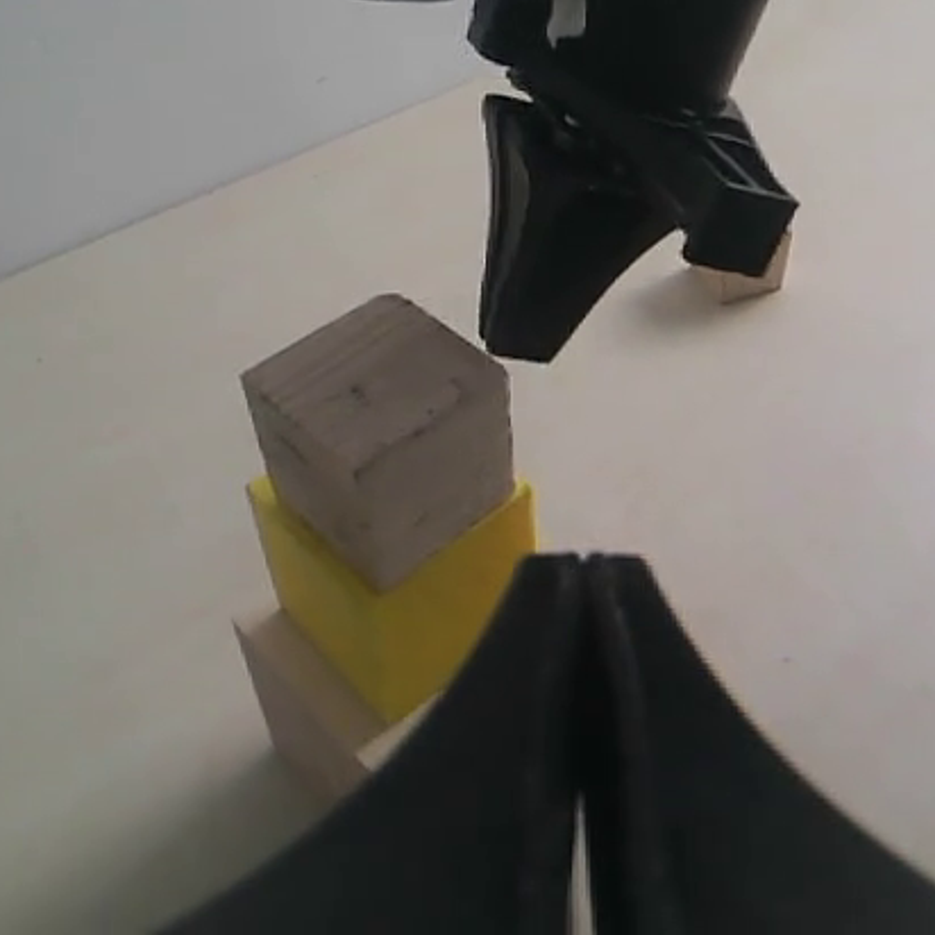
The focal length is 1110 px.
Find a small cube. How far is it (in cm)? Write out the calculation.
Location: (382, 414)
Edges: (315, 333), (467, 529)
Size in pixels = sqrt((467 - 315)**2 + (529 - 333)**2) = 248 px
Real size ~ 6.7 cm
Distance = focal length * real size / size in pixels = 1110 * 6.7 / 248 = 30.0 cm
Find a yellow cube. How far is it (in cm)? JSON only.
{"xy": [396, 641], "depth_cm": 31.3}
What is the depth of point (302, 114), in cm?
74.7
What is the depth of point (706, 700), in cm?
8.6
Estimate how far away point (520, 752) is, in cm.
7.8
